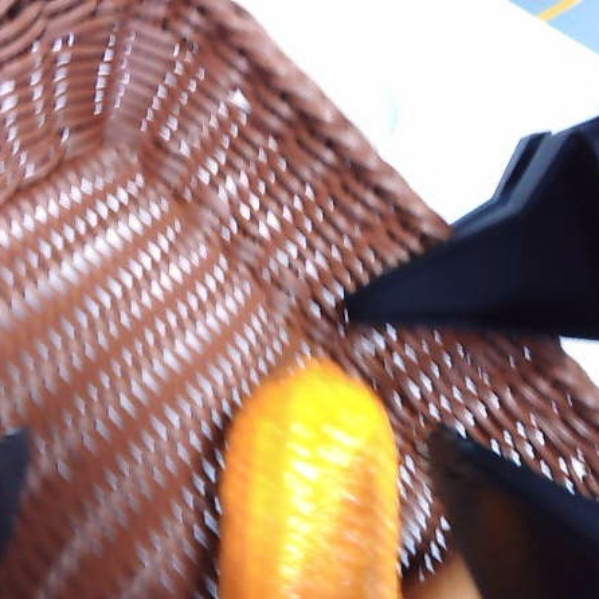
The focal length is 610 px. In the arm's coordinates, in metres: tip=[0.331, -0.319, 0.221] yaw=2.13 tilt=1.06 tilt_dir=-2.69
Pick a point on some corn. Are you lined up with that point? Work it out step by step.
Corn: pixel (308, 486)
Where the gripper would land if lowered vertically: (178, 578)
Error right in the picture ≈ 0.031 m
Error up in the picture ≈ 0.012 m
Picture right, in the arm's axes = (cos(yaw), sin(yaw)) = (cos(2.13), sin(2.13)) = (-0.531, 0.848)
Picture up, in the arm's axes = (-sin(yaw), cos(yaw)) = (-0.848, -0.531)
Move = error right × picture right + error up × picture up = 0.031 × (-0.531, 0.848) + 0.012 × (-0.848, -0.531) = (-0.027, 0.020) m
Target = tip + move = (0.331, -0.319) + (-0.027, 0.020) = (0.304, -0.299) m
Distance to move = √((-0.027)² + 0.020²) = 0.034 m
Lined up (within 0.02 m)? 0.034 ≥ 0.02, so no
